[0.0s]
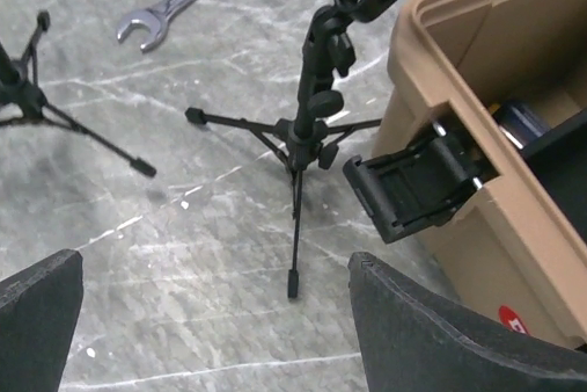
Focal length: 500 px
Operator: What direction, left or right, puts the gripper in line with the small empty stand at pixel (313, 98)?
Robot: right
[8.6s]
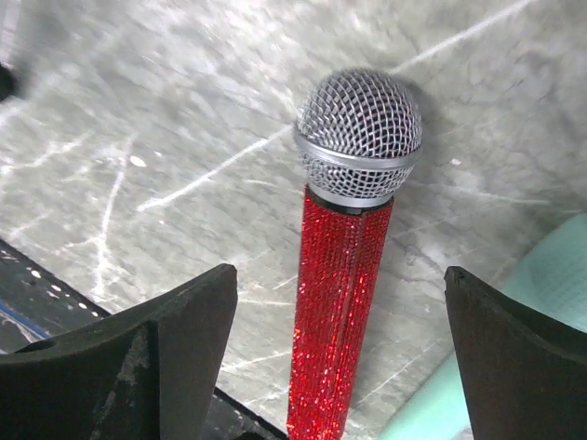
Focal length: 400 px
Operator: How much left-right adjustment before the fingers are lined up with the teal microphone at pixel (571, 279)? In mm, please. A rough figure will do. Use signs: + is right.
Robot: +92
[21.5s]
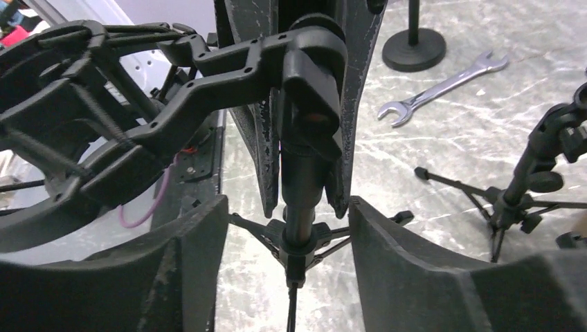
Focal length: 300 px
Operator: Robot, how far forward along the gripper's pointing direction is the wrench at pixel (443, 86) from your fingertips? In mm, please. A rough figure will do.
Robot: 324
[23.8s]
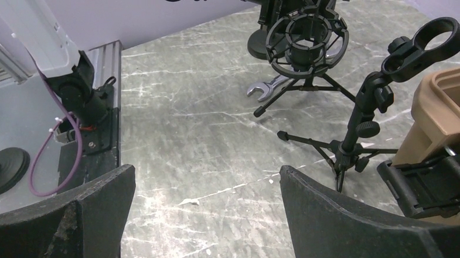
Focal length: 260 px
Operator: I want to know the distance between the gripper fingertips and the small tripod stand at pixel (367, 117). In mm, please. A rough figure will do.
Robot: 197
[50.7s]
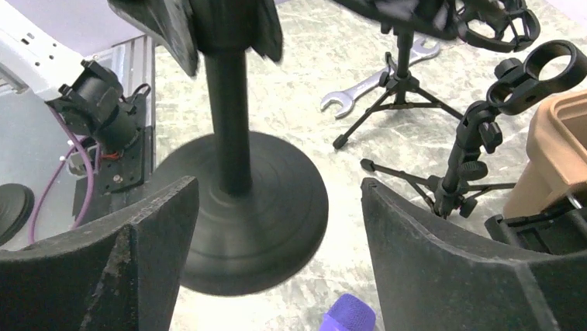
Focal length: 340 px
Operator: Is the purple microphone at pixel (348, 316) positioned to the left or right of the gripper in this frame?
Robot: right
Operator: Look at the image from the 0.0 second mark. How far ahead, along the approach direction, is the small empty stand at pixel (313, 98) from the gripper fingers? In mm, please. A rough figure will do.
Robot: 159
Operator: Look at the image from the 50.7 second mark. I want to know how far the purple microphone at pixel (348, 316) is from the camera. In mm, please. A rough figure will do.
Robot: 318
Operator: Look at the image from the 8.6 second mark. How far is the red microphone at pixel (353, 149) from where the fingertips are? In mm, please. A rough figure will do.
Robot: 45
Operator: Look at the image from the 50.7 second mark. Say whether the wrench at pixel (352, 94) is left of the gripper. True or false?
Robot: false
